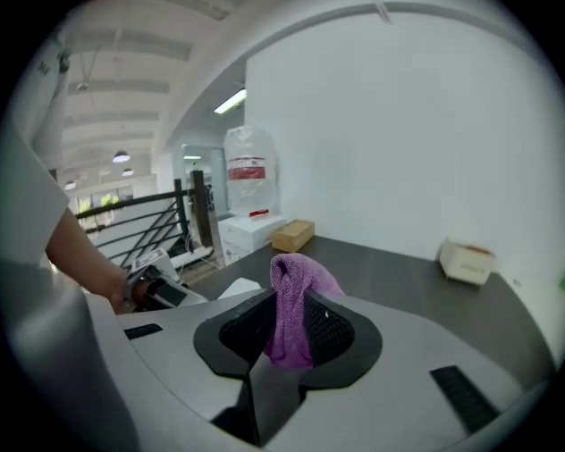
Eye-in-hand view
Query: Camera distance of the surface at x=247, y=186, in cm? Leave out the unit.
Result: 60.9
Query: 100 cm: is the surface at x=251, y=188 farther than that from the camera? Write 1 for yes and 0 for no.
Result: 0
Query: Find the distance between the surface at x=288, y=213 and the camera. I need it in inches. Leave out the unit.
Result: 31.8
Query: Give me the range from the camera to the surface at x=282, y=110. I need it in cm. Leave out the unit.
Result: 63.9
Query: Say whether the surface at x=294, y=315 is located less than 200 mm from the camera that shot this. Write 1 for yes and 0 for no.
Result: 1
